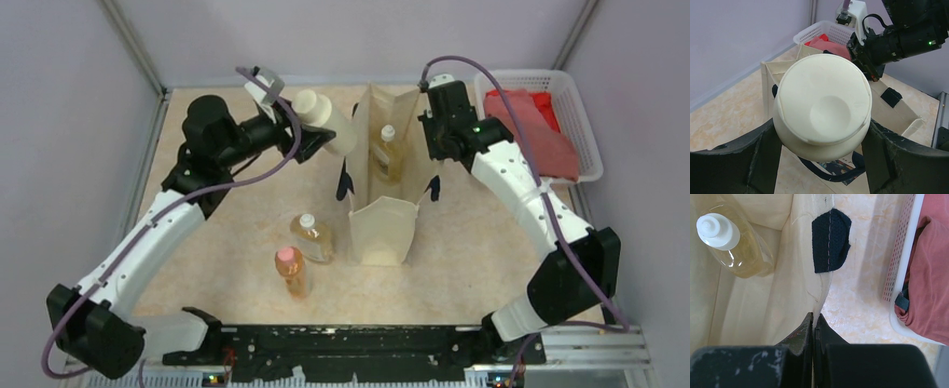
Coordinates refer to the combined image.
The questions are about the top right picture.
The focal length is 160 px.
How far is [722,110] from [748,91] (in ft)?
0.35

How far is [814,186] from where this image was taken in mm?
415

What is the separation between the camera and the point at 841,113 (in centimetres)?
8.5

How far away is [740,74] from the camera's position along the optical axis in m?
0.63

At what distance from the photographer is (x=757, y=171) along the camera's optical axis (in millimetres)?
86

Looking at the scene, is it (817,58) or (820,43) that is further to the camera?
(820,43)

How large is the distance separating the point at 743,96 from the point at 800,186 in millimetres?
362

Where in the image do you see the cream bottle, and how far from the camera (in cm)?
(823,104), 8.6 cm

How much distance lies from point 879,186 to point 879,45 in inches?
9.90

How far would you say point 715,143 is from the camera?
450 mm

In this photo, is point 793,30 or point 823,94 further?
point 793,30

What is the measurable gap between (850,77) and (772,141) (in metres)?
0.07

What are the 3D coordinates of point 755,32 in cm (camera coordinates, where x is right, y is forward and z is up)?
(-25.1, 59.8, 24.9)

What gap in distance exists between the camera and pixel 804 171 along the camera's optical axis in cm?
43.5

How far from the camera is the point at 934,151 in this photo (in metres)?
0.06

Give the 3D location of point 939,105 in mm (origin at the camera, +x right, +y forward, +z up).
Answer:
(496, 660, -36)

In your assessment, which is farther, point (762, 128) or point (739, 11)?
point (739, 11)

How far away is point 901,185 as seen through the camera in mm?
70
